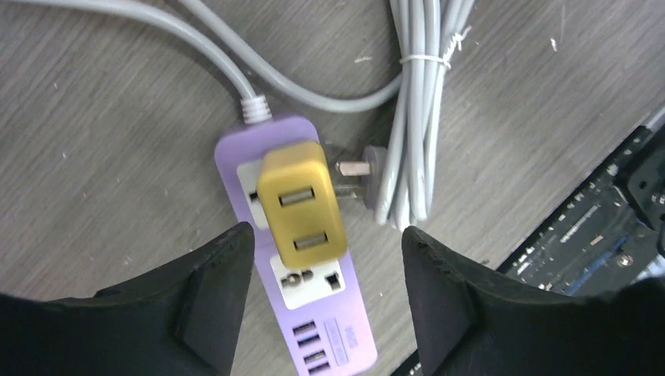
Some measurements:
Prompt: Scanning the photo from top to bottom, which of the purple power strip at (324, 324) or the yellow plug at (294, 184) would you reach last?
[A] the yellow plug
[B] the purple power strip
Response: [B] the purple power strip

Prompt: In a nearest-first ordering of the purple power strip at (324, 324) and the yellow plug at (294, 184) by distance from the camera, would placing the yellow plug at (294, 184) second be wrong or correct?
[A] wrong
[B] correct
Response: [A] wrong

